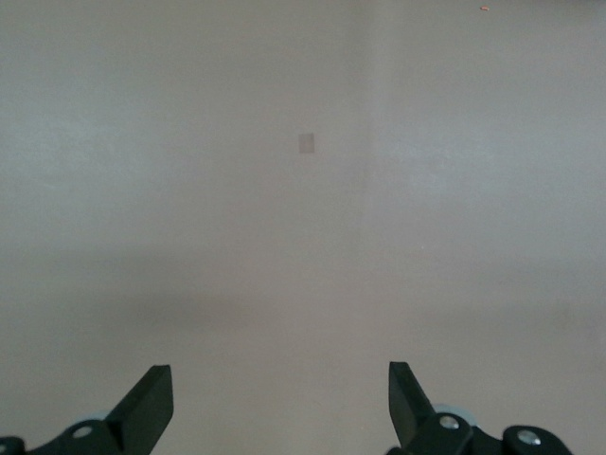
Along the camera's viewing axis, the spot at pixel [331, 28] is 0.541 meters out.
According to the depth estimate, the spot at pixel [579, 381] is 0.613 meters from the camera.
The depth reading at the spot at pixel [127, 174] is 0.551 meters.
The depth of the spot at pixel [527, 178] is 0.575 meters.
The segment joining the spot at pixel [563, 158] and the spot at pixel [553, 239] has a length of 0.128 meters.
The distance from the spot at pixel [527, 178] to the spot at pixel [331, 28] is 0.382 meters.
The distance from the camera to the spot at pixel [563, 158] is 0.574 meters.
